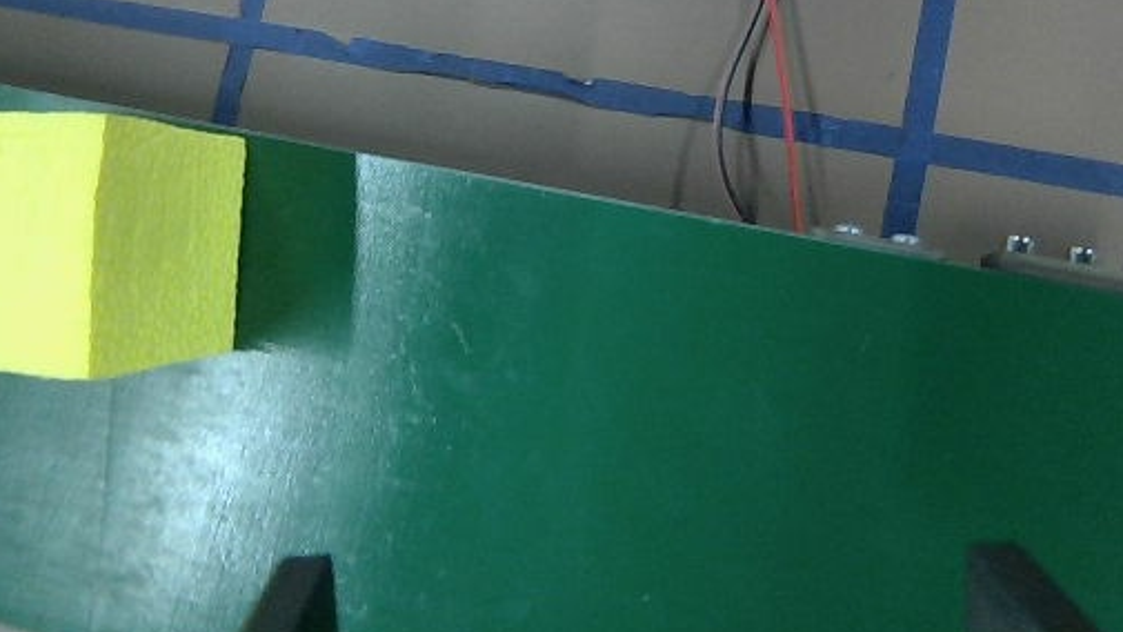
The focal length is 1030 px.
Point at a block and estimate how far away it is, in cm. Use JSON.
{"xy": [61, 245], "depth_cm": 23.8}
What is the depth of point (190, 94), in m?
0.383
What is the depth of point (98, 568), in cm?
28.7
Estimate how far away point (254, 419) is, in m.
0.284
